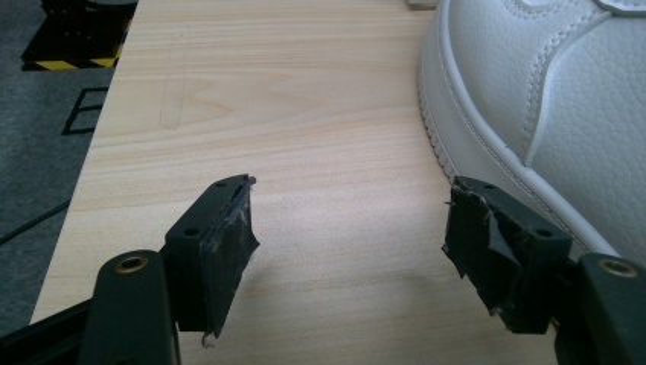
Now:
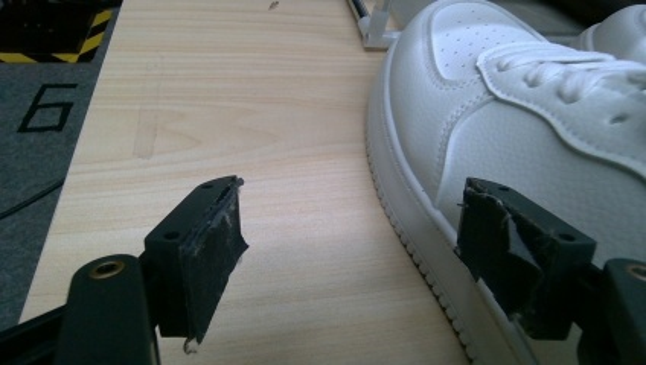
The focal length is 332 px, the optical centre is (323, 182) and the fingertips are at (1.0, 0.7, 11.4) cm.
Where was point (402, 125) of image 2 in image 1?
[473, 71]
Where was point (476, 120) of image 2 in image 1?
[584, 47]
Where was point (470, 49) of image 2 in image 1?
out of view
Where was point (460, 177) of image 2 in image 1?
[563, 121]
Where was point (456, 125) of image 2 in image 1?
[554, 57]
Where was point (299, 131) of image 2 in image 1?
[341, 96]
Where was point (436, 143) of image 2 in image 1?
[525, 84]
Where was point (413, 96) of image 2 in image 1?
[486, 34]
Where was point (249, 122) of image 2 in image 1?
[284, 88]
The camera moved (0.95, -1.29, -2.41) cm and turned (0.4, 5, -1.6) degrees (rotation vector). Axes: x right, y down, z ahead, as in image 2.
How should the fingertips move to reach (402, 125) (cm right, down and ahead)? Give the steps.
Same point in image 1: (473, 71)
Lens distortion: small
Without the rotation = (473, 71) rotated by (-0.4, -5, 1.6) degrees = (442, 81)
Shift in y = 81 - 125 = -44 px
Pixels from centre = 81 - 182 = -101 px
Depth = (focal length * move down - pixels from centre * move ahead) / shift = (332 * (-1.29) - (-101) * (-2.41)) / (-44) = (-428.28 - 243.41) / (-44) = -671.69 / (-44) = 15.3 cm
Right of the camera = (x - centre x) * depth / focal length = (402 - 323) * 15.3 / 332 = 3.6 cm
Down from the camera = (y - centre y) * depth / focal length = (125 - 182) * 15.3 / 332 = -2.6 cm
Offset = (right, down, depth) - fingertips = (3.6, -2.6, 15.3) - (1.0, 0.7, 11.4) = (2.6, -3.3, 3.9) cm
Is that point where the fingertips would close? no
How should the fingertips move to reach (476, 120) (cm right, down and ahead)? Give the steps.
Same point in image 1: (584, 47)
Lens distortion: small
Without the rotation = (584, 47) rotated by (-0.4, -5, 1.6) degrees = (543, 64)
Shift in x = 543 - 476 = 67 px
Pixels from centre = 543 - 323 = 220 px
Depth = (focal length * move right - pixels from centre * move ahead) / shift = (332 * 0.95 - 220 * (-2.41)) / 67 = (315.4 - (-530.2)) / 67 = 845.6 / 67 = 12.6 cm
Right of the camera = (x - centre x) * depth / focal length = (476 - 323) * 12.6 / 332 = 5.8 cm
Down from the camera = (y - centre y) * depth / focal length = (120 - 182) * 12.6 / 332 = -2.4 cm
Offset = (right, down, depth) - fingertips = (5.8, -2.4, 12.6) - (1.0, 0.7, 11.4) = (4.8, -3.1, 1.2) cm
Is that point where the fingertips would close? no
